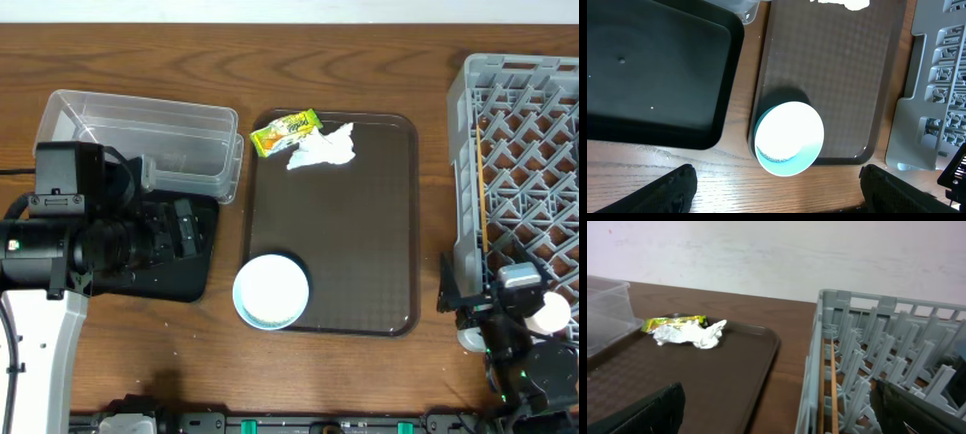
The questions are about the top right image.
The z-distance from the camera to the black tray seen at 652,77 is 25.3 cm.
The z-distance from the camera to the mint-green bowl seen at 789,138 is 33.6 cm.
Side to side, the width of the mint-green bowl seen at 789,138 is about 11.6 cm.
